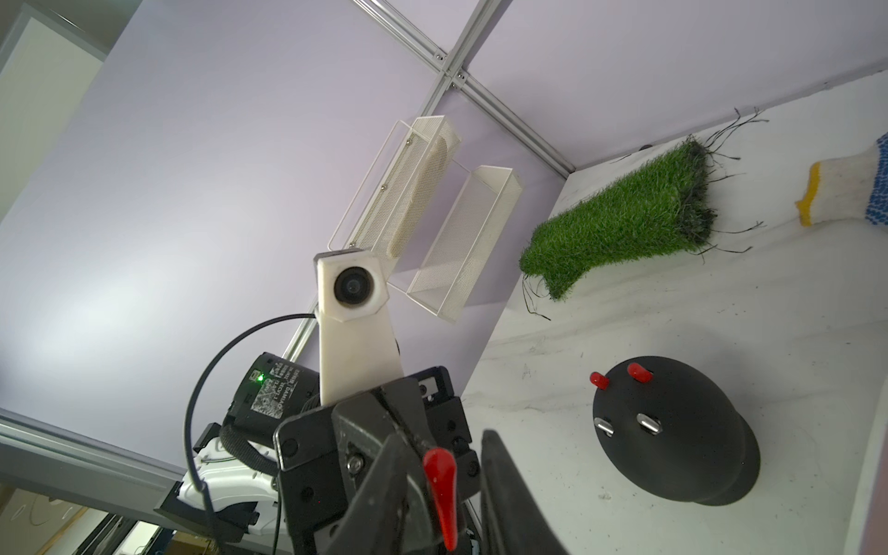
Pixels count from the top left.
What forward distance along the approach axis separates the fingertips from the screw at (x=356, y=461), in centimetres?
3.0 centimetres.
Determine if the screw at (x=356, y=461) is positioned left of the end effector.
Yes.
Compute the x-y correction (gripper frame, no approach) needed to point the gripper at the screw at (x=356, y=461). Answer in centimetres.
3.9 centimetres to the left and 5.1 centimetres down.
